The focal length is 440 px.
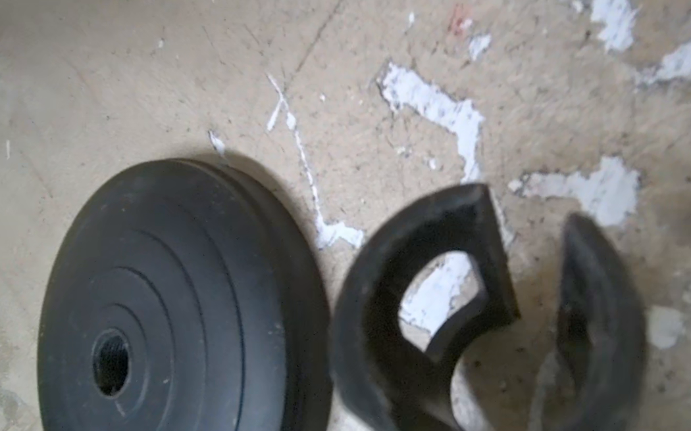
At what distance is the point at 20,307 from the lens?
0.210 meters

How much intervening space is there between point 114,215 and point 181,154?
1.18 inches

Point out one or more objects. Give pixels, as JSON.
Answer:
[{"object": "C-shaped clip", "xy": [599, 316]}]

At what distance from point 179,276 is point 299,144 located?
4.7 cm

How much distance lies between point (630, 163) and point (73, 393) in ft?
0.529

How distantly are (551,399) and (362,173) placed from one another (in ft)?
0.231

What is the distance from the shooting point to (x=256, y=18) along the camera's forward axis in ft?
0.499

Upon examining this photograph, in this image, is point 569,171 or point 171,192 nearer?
point 569,171

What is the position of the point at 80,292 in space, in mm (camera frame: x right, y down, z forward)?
(-78, 23, 147)

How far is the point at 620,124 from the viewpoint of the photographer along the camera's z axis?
3.43 inches

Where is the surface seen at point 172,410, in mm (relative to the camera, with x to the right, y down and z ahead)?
(-44, 48, 118)

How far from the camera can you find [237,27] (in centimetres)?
15.7

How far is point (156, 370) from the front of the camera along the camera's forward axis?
122mm

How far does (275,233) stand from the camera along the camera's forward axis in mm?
121

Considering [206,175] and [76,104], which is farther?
[76,104]

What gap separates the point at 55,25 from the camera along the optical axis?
0.220 m

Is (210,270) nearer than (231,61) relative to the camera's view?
Yes

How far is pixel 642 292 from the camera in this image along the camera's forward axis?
79 millimetres
